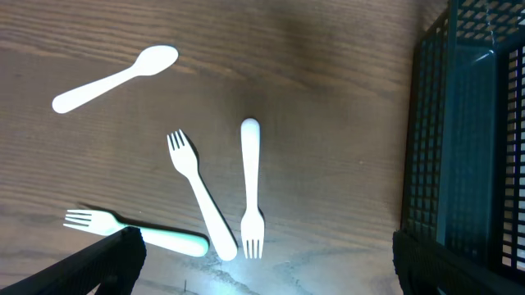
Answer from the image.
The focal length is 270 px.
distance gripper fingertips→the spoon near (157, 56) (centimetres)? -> 29.9 centimetres
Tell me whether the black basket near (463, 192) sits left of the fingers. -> Nope
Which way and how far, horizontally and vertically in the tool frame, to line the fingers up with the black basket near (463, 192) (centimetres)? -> 23.4 centimetres to the right, 11.0 centimetres down
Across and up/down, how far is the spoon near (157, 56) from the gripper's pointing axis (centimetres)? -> 13.0 centimetres to the left, 3.0 centimetres up
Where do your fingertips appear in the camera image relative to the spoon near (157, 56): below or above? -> Below
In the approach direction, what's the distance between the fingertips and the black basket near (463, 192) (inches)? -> 7.3 inches
